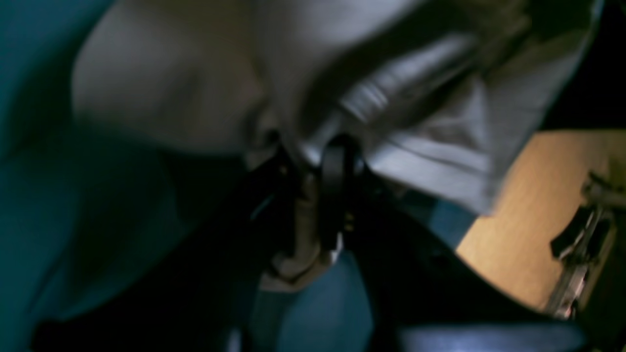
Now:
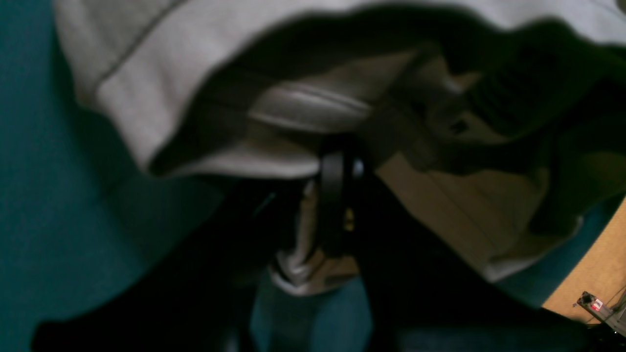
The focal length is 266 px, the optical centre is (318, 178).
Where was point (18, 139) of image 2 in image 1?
out of view
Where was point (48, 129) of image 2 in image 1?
out of view
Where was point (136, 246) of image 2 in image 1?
[35, 222]
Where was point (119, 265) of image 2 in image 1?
[11, 243]
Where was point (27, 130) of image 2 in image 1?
out of view
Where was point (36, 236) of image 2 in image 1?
out of view
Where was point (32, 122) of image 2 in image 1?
out of view
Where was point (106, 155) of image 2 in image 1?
[12, 122]
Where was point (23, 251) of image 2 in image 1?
out of view
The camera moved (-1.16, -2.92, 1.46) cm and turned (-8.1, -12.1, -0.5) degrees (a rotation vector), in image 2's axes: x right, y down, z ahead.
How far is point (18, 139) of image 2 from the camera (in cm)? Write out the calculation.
In image 1: out of view, so can't triangulate
Depth by eye ≈ 9.9 cm
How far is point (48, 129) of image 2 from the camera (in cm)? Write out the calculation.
In image 1: out of view, so can't triangulate
Depth by eye ≈ 10.0 cm
